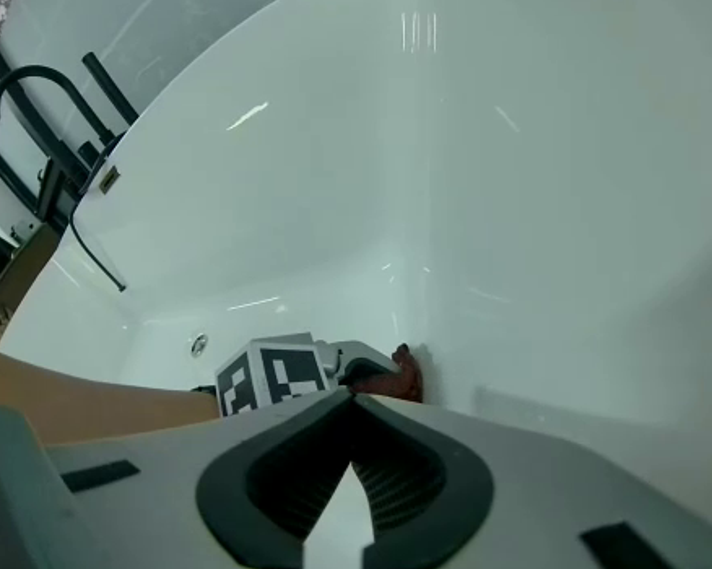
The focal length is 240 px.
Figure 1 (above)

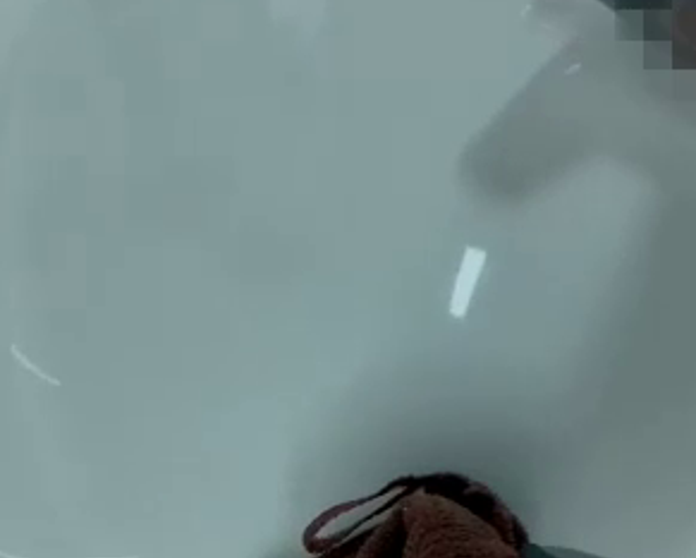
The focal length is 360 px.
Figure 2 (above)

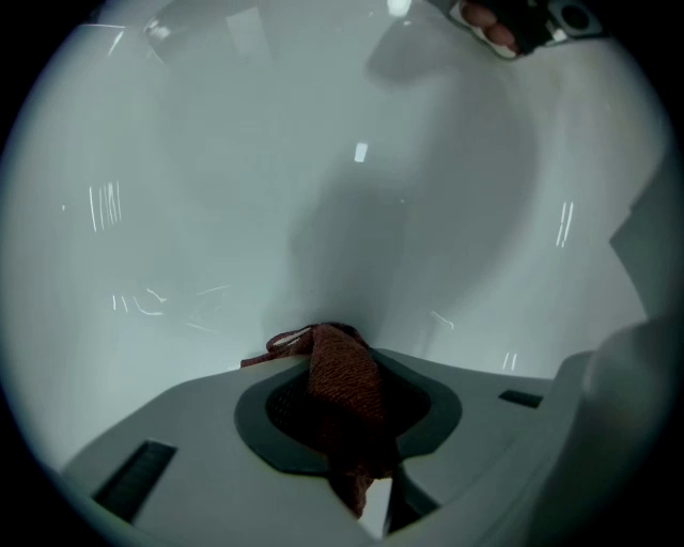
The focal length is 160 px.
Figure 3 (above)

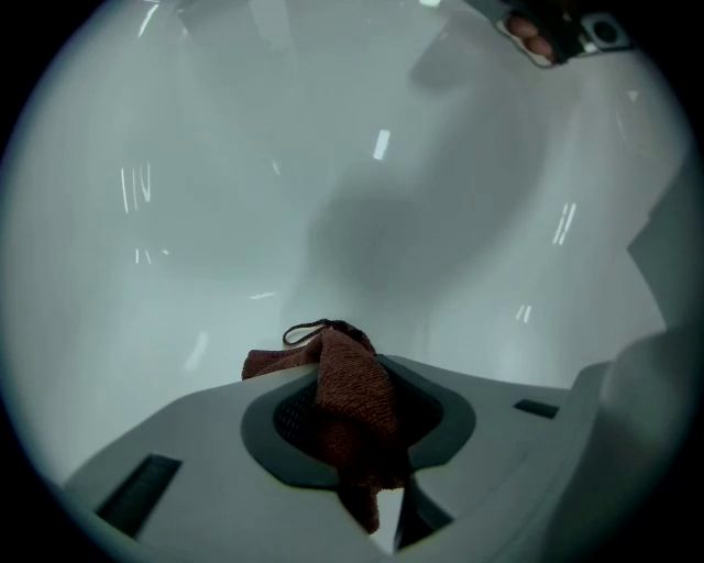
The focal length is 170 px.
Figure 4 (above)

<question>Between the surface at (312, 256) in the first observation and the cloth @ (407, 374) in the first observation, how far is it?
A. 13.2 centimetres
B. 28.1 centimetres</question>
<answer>B. 28.1 centimetres</answer>
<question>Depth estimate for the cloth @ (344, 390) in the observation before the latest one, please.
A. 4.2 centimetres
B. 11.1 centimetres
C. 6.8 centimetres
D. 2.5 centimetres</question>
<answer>C. 6.8 centimetres</answer>
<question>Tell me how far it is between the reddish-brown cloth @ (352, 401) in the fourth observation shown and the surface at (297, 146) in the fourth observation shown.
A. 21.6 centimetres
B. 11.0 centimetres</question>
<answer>A. 21.6 centimetres</answer>
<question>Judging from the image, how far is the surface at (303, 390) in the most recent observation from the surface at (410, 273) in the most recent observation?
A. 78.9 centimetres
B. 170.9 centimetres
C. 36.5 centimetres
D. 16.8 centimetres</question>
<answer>D. 16.8 centimetres</answer>
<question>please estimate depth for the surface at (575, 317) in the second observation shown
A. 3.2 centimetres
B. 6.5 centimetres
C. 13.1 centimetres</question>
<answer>C. 13.1 centimetres</answer>
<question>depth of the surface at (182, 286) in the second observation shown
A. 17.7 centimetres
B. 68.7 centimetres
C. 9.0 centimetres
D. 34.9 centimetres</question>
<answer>A. 17.7 centimetres</answer>
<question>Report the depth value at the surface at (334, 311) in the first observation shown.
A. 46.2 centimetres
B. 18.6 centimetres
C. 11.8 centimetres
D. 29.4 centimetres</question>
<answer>A. 46.2 centimetres</answer>
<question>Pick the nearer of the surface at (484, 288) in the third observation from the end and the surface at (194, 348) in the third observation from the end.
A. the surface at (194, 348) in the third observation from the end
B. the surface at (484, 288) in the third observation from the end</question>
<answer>B. the surface at (484, 288) in the third observation from the end</answer>
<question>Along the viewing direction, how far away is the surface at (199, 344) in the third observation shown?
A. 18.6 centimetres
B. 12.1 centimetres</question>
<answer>B. 12.1 centimetres</answer>
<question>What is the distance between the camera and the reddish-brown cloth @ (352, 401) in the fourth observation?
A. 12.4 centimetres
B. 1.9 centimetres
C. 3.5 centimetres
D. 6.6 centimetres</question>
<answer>D. 6.6 centimetres</answer>
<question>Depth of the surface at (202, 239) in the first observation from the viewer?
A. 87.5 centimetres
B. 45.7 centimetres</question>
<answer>B. 45.7 centimetres</answer>
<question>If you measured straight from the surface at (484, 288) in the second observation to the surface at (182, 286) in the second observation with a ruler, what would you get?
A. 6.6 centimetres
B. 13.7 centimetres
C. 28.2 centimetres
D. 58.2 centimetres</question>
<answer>B. 13.7 centimetres</answer>
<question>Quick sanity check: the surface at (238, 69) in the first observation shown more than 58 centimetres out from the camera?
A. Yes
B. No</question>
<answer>B. No</answer>
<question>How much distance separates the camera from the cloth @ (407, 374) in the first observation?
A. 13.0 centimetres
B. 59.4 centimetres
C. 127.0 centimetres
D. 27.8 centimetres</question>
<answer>D. 27.8 centimetres</answer>
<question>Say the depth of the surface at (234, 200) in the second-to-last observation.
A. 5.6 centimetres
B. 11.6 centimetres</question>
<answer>B. 11.6 centimetres</answer>
